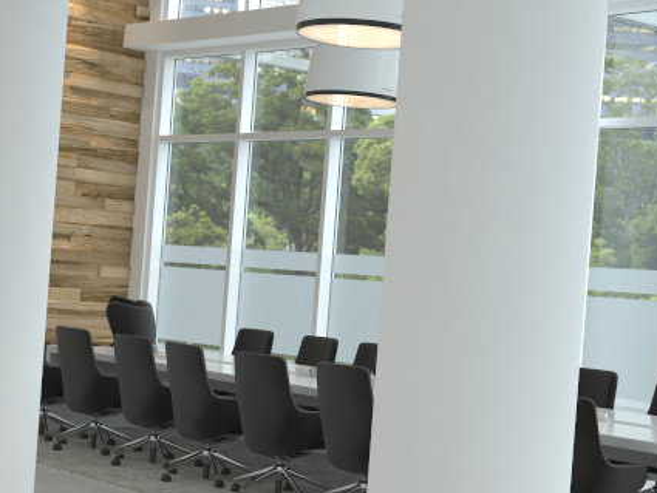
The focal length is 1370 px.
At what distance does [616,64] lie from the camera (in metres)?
13.0

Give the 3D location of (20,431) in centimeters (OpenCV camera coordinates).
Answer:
(-163, 98, 731)

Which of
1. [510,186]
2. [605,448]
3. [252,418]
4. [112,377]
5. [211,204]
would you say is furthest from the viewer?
[211,204]

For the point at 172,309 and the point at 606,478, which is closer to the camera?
the point at 606,478

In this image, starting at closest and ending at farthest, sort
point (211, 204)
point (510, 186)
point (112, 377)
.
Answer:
point (510, 186) < point (112, 377) < point (211, 204)

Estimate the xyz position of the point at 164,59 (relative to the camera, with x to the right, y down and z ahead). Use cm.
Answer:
(-211, -241, 1794)

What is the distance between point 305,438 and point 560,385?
4770 millimetres

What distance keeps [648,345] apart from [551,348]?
8597mm

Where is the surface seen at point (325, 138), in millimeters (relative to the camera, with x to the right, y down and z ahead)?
(-30, -1243, 15896)

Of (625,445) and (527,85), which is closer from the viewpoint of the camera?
(527,85)

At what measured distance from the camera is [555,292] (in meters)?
4.19

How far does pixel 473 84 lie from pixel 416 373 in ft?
2.94

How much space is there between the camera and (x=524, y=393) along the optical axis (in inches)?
163

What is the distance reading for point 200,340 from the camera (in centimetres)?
1732

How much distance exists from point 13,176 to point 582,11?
3.88 metres

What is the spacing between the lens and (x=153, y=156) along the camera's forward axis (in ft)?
58.9

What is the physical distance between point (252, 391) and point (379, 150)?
681 centimetres

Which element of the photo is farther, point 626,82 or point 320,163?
point 320,163

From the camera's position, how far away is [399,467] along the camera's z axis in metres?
4.21

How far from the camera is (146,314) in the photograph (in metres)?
13.3

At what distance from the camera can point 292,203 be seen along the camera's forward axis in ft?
53.5

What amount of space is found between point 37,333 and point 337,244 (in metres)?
8.49

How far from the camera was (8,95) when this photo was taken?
284 inches
